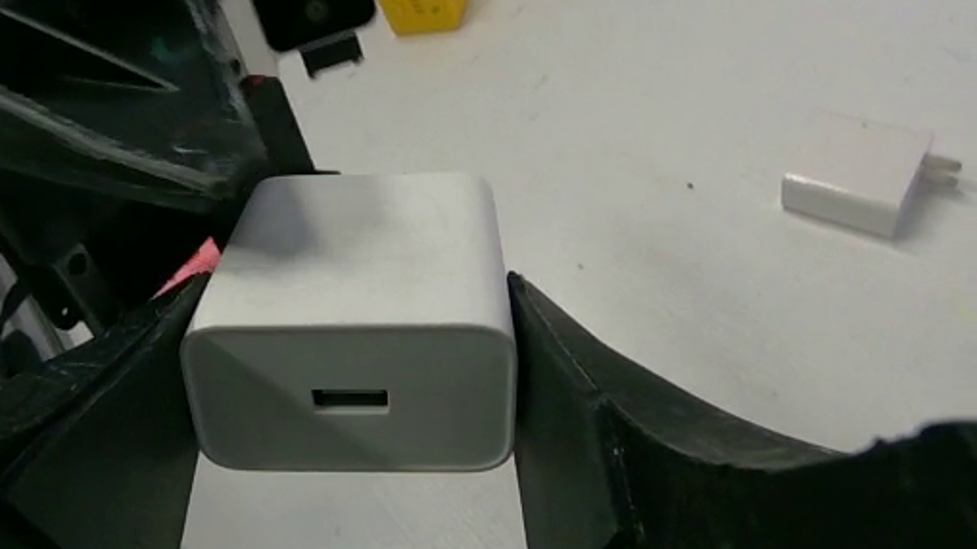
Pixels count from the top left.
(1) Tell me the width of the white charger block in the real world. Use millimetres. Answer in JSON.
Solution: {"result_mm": 49}
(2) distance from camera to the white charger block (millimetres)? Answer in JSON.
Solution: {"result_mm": 132}
